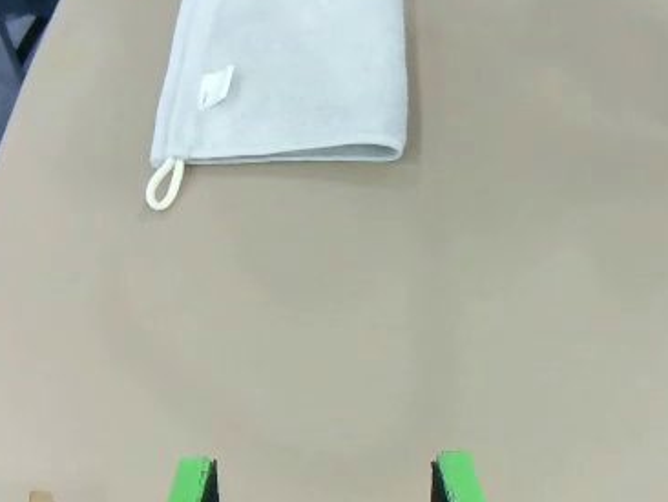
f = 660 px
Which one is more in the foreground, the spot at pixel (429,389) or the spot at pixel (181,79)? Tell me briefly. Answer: It's the spot at pixel (429,389).
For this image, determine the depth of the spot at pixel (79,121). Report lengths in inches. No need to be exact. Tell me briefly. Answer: 18 inches, roughly.
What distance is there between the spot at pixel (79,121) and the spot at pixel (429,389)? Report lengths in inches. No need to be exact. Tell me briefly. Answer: Close to 12 inches.
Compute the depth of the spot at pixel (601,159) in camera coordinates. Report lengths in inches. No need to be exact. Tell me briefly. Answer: 17 inches or so.
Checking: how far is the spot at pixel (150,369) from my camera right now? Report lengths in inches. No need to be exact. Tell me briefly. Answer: Somewhere near 15 inches.
